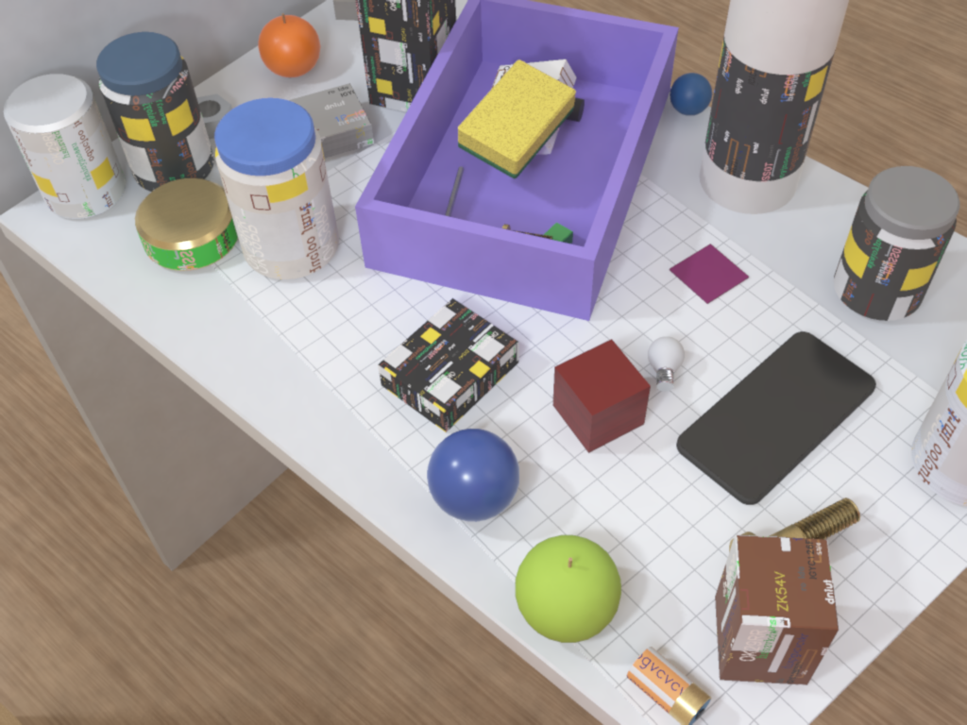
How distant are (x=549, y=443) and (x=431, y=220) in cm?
20.2

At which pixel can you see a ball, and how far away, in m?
[473, 475], 0.774 m

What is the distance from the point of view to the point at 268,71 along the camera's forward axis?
1.13 meters

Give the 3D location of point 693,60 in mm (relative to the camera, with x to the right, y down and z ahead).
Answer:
(419, -602, 2246)

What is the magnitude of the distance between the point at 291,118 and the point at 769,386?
1.407 feet

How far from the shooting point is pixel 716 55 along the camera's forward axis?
2254 millimetres

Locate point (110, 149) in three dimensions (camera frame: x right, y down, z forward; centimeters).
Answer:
(-33.0, -18.8, 99.7)

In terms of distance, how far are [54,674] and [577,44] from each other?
42.53 inches

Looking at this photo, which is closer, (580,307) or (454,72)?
(580,307)

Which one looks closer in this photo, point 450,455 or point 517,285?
point 450,455

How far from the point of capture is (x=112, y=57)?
0.95 m

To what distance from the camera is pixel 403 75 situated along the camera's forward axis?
1.05 meters

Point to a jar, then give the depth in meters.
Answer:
(154,109), 0.949 meters

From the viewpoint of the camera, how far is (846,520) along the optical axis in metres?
0.79

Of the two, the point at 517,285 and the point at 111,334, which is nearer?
the point at 517,285

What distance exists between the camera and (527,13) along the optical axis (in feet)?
3.50

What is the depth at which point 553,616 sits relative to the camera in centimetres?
72.3

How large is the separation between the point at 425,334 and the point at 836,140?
145.5 cm

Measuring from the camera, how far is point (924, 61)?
2.23 metres
